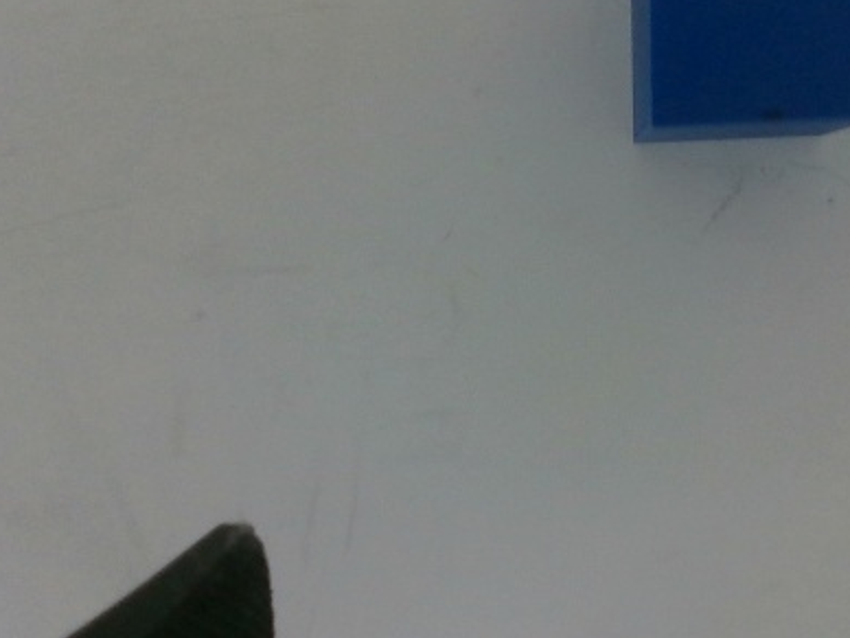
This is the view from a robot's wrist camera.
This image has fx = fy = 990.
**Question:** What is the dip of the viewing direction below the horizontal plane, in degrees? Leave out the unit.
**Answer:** 82

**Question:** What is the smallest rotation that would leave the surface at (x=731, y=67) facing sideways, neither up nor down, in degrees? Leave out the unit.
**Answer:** 88

